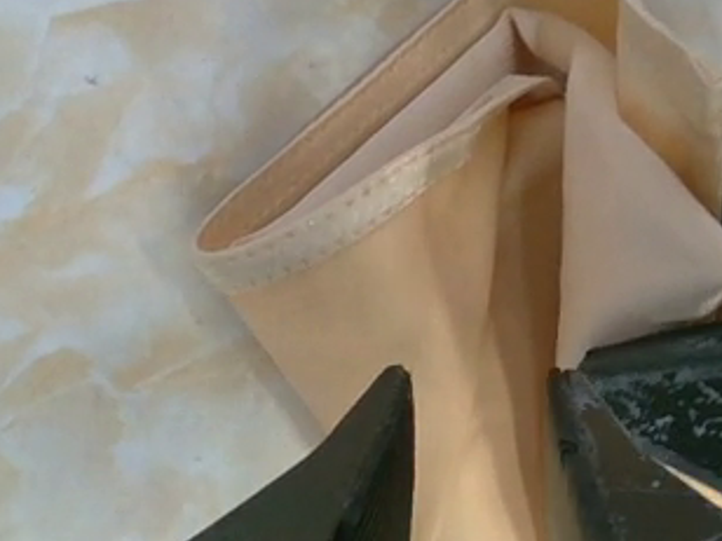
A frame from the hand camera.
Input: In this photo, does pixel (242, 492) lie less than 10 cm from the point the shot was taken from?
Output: No
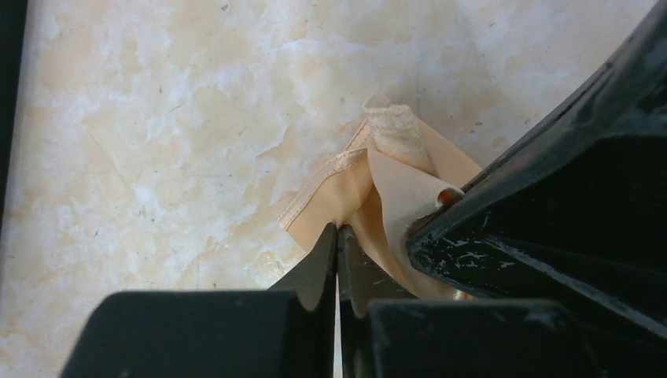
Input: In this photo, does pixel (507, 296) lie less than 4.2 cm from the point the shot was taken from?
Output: No
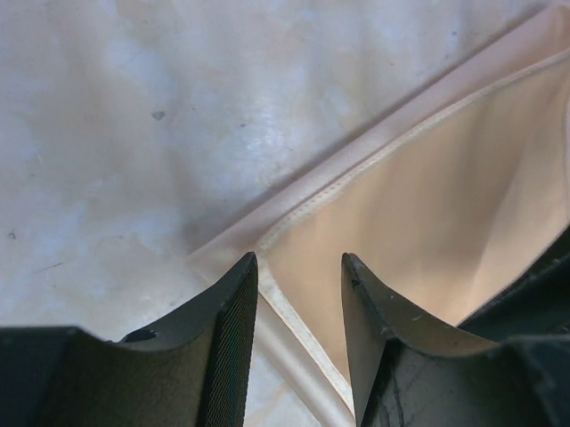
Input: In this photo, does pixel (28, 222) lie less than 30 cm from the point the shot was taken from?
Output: Yes
